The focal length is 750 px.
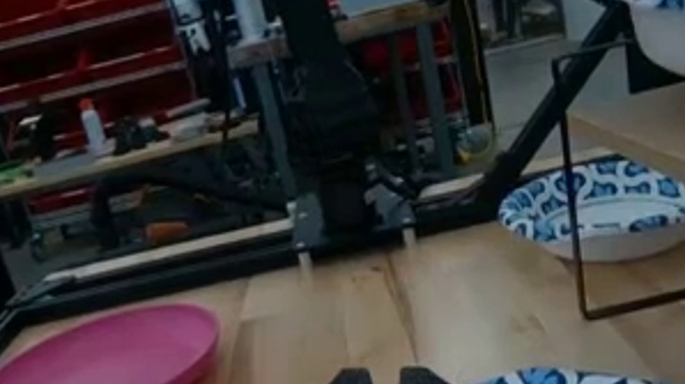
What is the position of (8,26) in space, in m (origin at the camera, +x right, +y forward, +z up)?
(-1.780, 4.034, 0.870)

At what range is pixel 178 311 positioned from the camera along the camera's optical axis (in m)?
0.647

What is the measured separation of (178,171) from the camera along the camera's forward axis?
2.887 m

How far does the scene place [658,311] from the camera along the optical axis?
50.5 cm

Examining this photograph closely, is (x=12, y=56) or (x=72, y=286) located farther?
(x=12, y=56)

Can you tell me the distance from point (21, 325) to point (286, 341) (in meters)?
0.336

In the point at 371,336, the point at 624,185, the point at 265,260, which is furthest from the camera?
the point at 265,260

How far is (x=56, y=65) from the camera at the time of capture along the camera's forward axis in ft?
13.522

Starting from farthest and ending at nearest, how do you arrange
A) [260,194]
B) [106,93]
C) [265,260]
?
1. [106,93]
2. [260,194]
3. [265,260]

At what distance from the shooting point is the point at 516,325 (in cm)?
53.2

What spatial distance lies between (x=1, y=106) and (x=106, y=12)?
747 mm

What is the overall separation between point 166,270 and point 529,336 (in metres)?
0.446

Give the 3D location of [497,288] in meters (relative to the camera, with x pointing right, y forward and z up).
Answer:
(0.125, 0.601, -0.079)

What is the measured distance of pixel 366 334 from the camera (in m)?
0.573

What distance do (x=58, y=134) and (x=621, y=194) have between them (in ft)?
10.986

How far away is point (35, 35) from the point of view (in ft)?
13.190

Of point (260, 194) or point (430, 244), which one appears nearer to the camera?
point (430, 244)

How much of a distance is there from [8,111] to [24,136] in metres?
0.482

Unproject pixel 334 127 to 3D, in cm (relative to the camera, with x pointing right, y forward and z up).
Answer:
(-0.8, 72.0, 5.9)

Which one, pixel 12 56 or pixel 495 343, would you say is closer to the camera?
pixel 495 343

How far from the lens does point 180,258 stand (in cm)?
83.2

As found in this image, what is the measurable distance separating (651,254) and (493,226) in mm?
189

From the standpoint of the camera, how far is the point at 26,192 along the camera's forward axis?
2864mm
